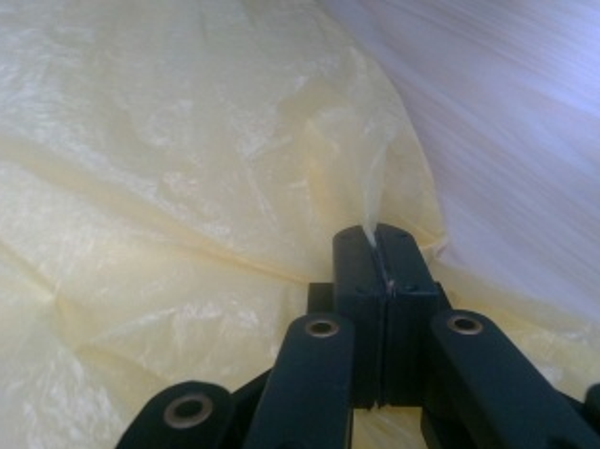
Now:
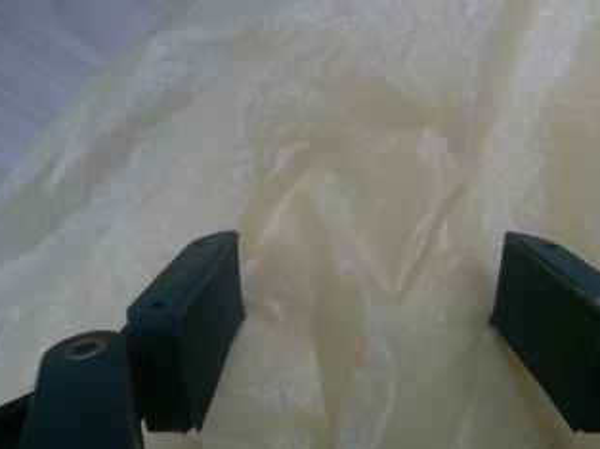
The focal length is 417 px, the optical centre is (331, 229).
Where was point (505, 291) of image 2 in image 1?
on the gripper
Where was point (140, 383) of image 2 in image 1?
on the gripper
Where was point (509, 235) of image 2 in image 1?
on the gripper
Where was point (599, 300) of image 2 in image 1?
on the gripper
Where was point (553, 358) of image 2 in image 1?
on the gripper
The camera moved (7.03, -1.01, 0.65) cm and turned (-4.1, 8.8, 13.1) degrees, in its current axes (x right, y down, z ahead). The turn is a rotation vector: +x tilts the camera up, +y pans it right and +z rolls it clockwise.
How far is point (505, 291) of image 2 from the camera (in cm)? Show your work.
In image 1: it moves with the camera, so can't triangulate
Estimated depth ≈ 8.8 cm
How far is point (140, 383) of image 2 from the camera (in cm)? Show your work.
In image 1: it moves with the camera, so can't triangulate
Estimated depth ≈ 6.6 cm
